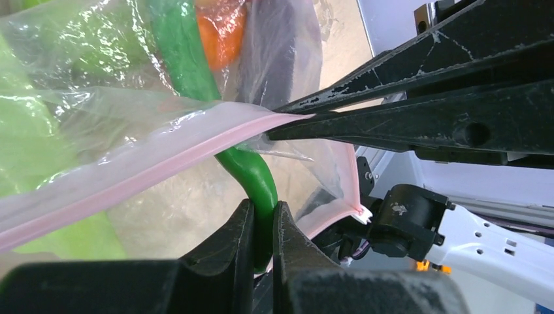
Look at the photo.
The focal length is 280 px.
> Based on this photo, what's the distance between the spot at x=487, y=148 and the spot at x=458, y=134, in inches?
The distance is about 0.4 inches.
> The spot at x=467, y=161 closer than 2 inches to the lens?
No.
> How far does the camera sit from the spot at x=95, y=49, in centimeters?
Around 20.8 centimeters.
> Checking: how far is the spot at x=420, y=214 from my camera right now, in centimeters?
Roughly 33.1 centimeters.
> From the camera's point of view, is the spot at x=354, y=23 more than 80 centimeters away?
No.
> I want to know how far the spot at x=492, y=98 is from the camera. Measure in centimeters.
Somewhere near 8.1 centimeters.
